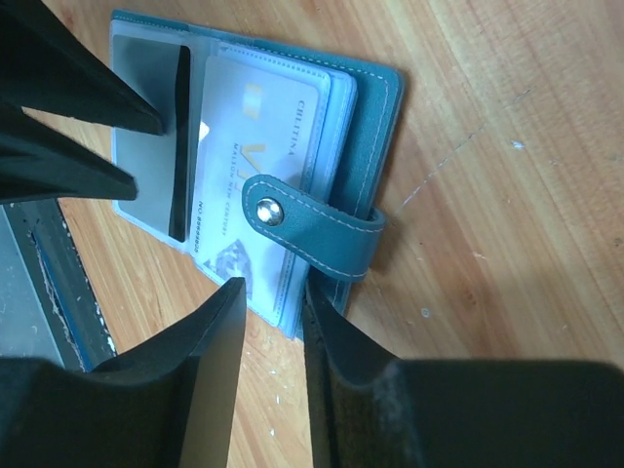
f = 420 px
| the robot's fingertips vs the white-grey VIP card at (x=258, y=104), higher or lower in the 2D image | lower |
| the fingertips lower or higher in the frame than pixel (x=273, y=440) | higher |
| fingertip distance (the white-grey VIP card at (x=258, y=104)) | 0.063 m |
